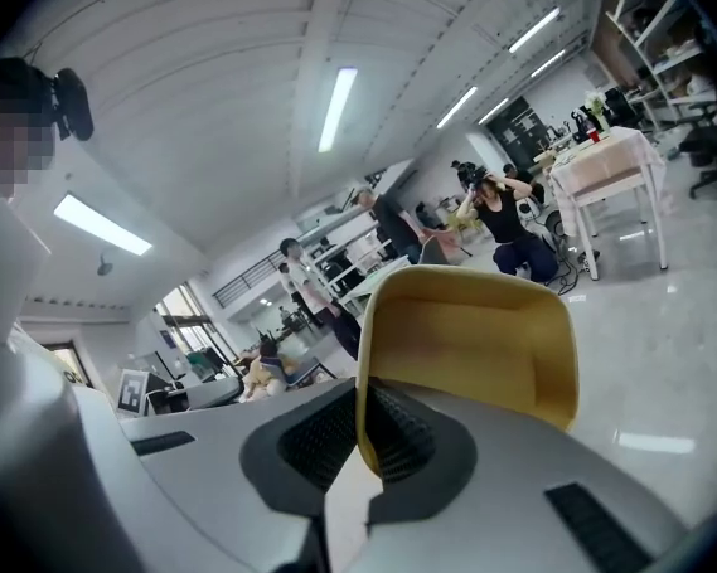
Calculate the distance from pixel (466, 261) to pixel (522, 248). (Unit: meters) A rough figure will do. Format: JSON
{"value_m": 1.7}
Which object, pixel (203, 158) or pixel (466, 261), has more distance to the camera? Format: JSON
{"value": "pixel (466, 261)"}
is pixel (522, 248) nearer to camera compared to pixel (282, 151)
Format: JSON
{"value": true}
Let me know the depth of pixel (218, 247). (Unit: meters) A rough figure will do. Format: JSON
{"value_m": 2.9}
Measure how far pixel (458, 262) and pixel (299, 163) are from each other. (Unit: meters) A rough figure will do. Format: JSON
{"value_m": 2.9}
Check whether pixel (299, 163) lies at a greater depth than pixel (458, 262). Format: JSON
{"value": false}
